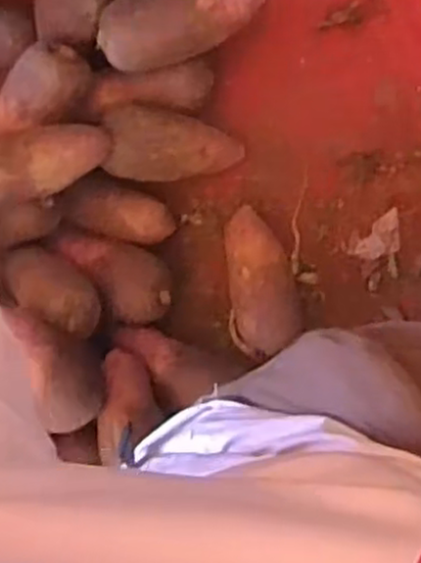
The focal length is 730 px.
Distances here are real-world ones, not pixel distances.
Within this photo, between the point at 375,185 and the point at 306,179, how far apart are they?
80 mm

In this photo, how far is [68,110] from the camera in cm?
74.0

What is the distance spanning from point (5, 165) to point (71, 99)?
0.339 ft

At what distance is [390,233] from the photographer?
798 millimetres

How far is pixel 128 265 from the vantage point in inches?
30.28

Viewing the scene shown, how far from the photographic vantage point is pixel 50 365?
67.4 centimetres

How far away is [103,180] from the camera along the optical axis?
785 mm

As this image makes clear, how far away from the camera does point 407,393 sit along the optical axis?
1.433 feet

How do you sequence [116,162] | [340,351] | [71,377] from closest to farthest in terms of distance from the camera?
[340,351]
[71,377]
[116,162]

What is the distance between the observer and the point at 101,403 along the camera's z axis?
2.388ft

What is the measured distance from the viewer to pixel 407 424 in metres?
0.43

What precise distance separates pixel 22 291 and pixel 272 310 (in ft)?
0.83

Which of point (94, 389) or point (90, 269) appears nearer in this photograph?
point (94, 389)

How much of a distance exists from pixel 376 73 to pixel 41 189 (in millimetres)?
393

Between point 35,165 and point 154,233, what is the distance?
163 mm

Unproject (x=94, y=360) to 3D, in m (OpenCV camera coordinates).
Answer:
(-0.113, 0.076, 0.739)

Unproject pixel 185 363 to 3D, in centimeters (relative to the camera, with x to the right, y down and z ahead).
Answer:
(-2.5, 8.4, 78.2)

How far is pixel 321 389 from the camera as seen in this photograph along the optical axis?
1.501 feet

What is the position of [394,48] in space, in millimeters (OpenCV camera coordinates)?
(209, -266, 796)

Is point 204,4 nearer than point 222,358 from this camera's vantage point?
Yes

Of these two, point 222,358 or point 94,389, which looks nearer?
point 94,389

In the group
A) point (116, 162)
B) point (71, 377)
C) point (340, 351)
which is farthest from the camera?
point (116, 162)

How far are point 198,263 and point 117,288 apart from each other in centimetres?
10.4
